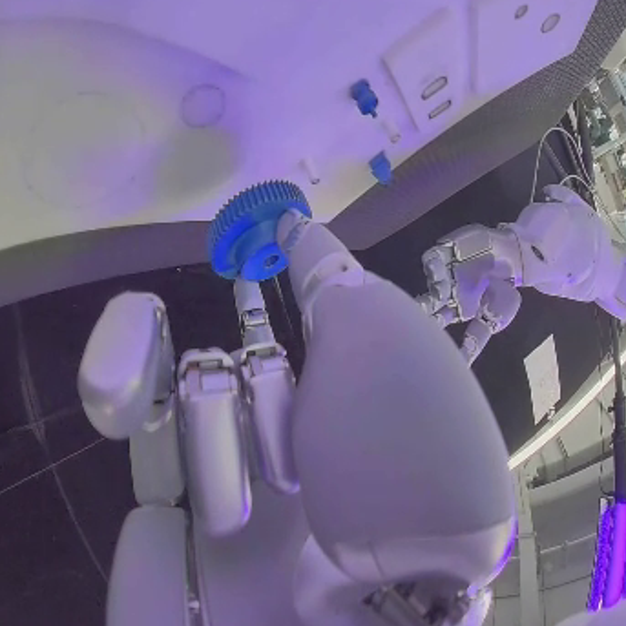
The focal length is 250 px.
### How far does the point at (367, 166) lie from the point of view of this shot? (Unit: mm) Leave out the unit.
252

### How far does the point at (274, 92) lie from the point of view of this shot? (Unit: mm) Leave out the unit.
116

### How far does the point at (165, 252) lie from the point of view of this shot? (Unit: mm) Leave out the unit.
208

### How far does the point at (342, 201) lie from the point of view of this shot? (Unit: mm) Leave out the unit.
313

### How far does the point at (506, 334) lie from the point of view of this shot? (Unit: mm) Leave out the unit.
865

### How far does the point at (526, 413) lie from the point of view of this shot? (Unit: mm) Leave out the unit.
862

